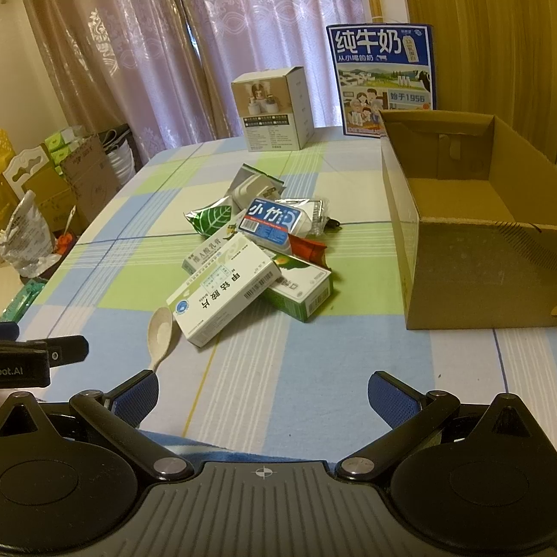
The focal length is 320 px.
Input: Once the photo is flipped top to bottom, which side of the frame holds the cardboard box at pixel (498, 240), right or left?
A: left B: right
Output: B
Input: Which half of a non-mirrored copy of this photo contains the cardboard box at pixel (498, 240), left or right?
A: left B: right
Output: B
